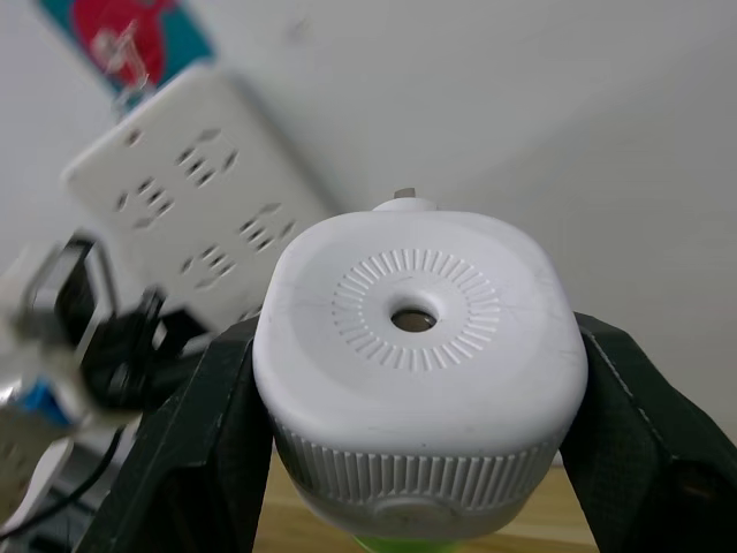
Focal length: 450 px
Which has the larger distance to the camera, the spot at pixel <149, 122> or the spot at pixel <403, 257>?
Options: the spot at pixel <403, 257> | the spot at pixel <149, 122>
the spot at pixel <149, 122>

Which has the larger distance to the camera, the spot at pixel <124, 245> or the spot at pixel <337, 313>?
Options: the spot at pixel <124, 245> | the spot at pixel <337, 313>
the spot at pixel <124, 245>

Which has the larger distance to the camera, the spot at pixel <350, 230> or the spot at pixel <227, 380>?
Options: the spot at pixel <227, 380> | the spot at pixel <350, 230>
the spot at pixel <350, 230>

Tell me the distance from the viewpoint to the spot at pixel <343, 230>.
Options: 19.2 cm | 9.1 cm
9.1 cm

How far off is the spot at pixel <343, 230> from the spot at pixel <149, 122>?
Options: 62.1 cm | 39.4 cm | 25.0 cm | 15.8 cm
15.8 cm

